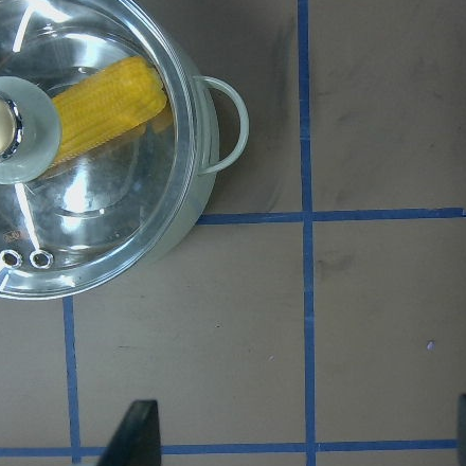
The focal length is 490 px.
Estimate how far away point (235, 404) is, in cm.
50.4
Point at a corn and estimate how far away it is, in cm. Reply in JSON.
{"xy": [123, 96], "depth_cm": 38.6}
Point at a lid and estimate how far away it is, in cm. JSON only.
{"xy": [24, 226], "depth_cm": 39.6}
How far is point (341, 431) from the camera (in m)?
0.505
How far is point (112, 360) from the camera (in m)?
0.500
